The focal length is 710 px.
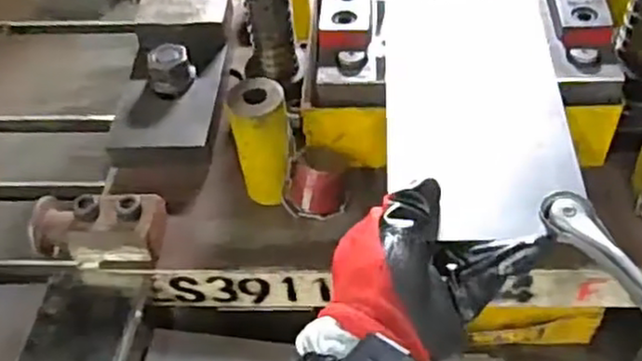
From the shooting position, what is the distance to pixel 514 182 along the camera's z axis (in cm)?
43.8

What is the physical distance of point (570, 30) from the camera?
522mm

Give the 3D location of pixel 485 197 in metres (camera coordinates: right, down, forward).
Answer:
(0.102, 0.011, 0.433)

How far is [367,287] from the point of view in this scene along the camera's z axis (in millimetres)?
345

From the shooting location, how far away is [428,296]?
0.37m

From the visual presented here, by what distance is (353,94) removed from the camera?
0.51 m

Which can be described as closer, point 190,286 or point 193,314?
point 190,286

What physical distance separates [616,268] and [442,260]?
0.09 metres

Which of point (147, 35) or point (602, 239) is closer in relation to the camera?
point (602, 239)

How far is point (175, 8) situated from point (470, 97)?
0.947 ft

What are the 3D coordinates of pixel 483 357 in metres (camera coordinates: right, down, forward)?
(0.129, 0.141, 0.556)

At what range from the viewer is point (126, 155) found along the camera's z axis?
22.78 inches

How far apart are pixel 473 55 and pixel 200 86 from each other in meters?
0.23

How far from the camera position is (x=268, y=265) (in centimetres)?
52.1

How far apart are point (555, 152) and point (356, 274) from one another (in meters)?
0.17

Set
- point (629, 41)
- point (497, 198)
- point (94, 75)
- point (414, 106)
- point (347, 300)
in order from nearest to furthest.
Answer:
point (347, 300)
point (497, 198)
point (414, 106)
point (629, 41)
point (94, 75)

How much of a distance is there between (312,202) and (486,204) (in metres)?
0.14

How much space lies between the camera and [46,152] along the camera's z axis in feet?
3.06

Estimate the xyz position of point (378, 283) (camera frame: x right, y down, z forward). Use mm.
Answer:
(28, 50, 342)

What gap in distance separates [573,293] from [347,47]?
0.809 feet

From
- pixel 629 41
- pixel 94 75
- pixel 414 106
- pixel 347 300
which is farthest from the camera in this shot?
pixel 94 75

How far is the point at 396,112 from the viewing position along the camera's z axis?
0.49m

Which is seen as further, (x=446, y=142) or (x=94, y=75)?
(x=94, y=75)
